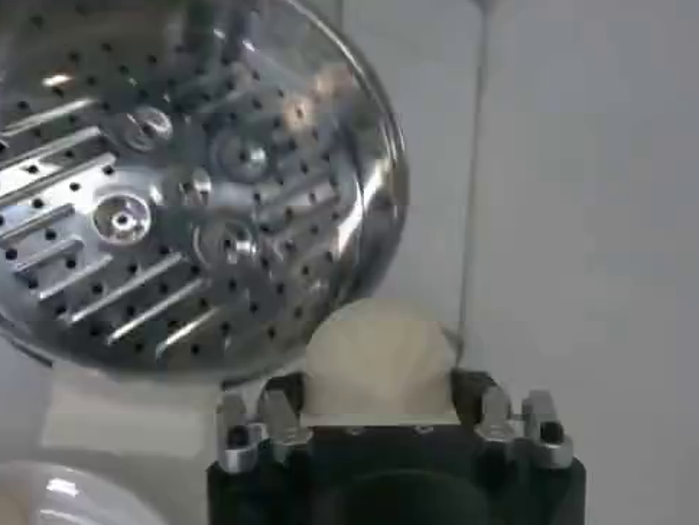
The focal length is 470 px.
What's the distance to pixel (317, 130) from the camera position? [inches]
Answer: Pixel (317, 130) sits about 14.5 inches away.
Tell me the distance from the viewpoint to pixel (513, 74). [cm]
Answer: Roughly 58.5 centimetres.
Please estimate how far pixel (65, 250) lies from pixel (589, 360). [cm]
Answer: Somewhere around 45.6 centimetres.
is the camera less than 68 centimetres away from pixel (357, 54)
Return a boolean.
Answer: True
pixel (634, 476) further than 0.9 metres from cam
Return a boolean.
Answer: False
